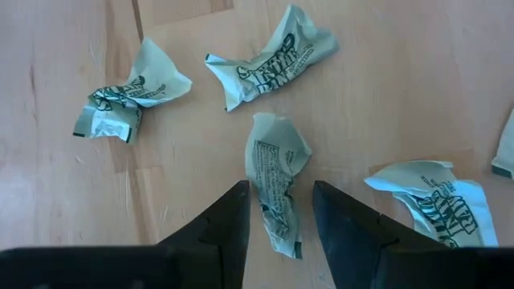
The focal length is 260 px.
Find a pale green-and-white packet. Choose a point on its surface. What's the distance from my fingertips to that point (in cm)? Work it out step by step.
Where the fingertips would meet: pixel (283, 192), depth ≈ 11.0 cm
Pale green-and-white packet: pixel (156, 84), depth ≈ 10.9 cm
Forward = object depth − fingertip depth = 10.9 − 11.0 = -0.1 cm
Right of the fingertips ≈ -5.4 cm
Down from the fingertips ≈ -4.5 cm
Total distance = √(forward² + right² + down²) = √((-0.1)² + (-5.4)² + (-4.5)²) = 7.0 cm
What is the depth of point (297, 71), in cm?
10.7
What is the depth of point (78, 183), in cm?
11.5
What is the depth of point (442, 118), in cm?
10.7
